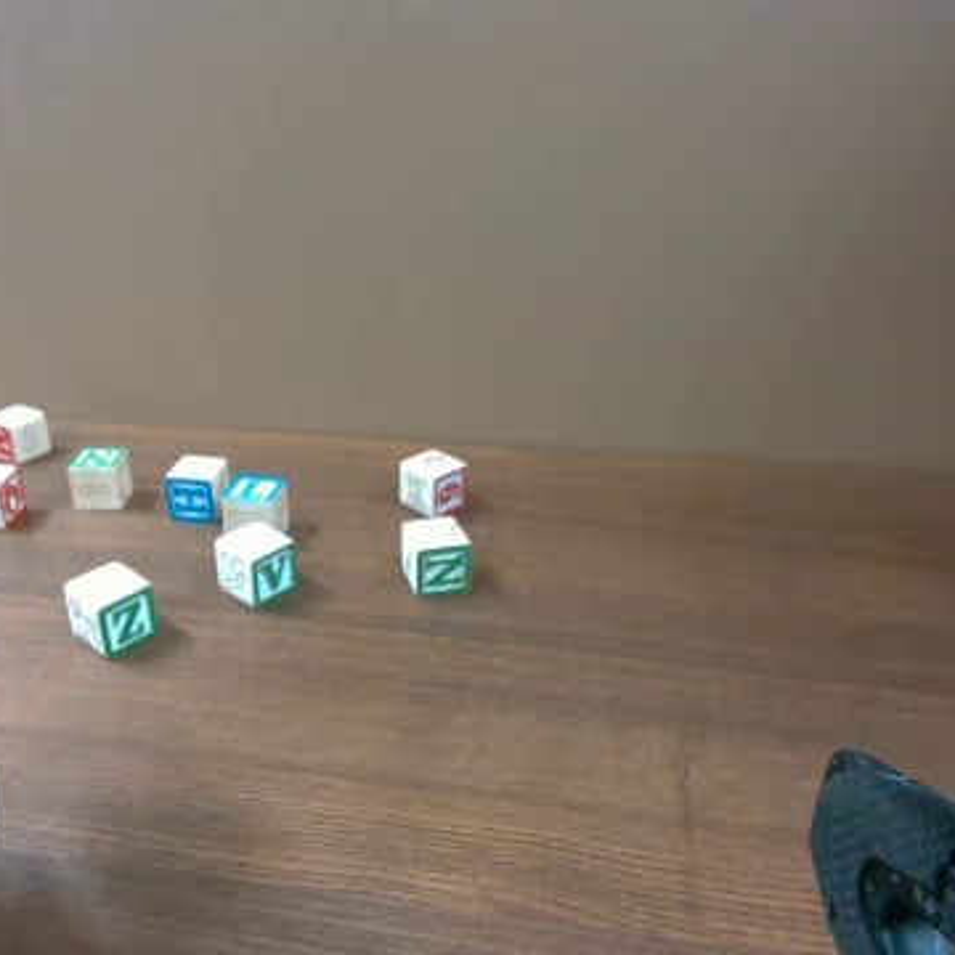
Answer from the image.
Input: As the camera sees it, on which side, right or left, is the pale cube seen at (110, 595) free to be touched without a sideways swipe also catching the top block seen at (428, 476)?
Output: left
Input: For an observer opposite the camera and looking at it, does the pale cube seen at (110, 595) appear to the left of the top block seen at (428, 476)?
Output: no
